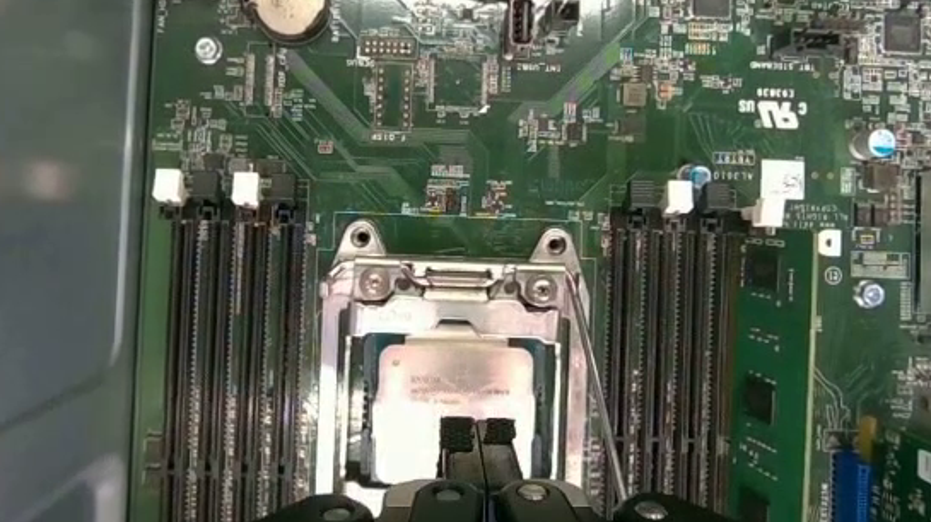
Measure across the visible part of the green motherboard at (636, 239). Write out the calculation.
Physical size ≈ 22.3 cm
Opposite edges: (146, 239), (918, 239)
Apparent size = 918 - 146 = 772 px
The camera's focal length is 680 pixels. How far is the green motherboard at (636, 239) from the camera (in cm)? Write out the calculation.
Depth = focal length · physical size / apparent size = 680 · 22.3 / 772 = 19.6 cm
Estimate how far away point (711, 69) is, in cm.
19.8
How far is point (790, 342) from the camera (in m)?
0.167
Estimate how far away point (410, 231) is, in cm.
19.4
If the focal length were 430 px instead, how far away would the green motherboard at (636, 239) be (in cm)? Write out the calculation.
Depth = focal length · physical size / apparent size = 430 · 22.3 / 772 = 12.4 cm
